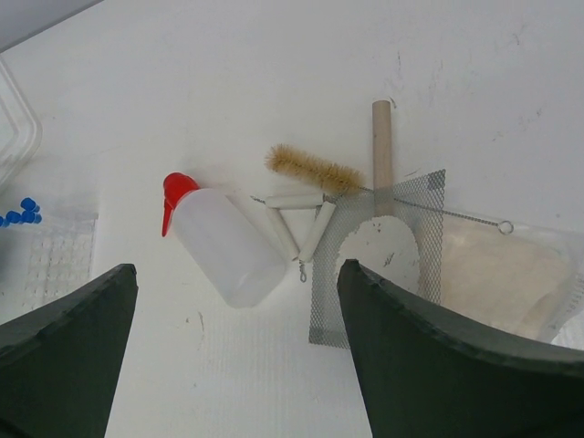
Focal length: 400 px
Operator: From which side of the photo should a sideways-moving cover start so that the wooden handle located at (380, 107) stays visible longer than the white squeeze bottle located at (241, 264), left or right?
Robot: Left.
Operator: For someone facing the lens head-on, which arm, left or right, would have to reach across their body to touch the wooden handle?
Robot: Right.
